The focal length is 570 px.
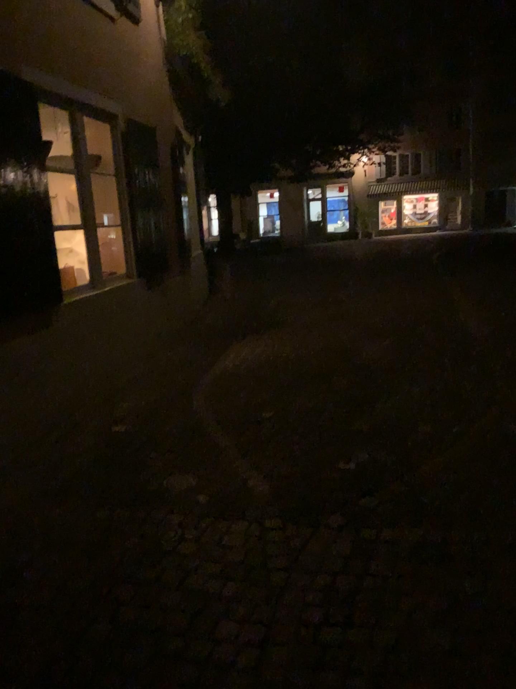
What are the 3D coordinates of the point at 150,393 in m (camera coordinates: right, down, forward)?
(-0.85, 0.45, 4.57)

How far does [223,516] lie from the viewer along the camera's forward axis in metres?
2.78

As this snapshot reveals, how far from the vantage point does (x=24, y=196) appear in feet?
11.7

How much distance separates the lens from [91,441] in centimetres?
371

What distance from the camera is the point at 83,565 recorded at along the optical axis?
2.45 metres

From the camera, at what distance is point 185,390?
4.64m

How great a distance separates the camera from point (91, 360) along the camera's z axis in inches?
179

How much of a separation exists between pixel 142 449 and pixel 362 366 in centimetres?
219

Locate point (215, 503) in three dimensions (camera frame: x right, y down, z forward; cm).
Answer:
(-21, 84, 291)

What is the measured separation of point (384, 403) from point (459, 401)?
52 centimetres

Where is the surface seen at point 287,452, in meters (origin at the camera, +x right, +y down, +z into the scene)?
(0.18, 0.69, 3.45)

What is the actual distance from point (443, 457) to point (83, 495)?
6.45 feet

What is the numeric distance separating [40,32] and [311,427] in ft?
10.6

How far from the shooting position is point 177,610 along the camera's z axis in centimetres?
216

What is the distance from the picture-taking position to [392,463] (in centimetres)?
320

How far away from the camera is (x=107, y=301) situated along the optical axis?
4844 millimetres
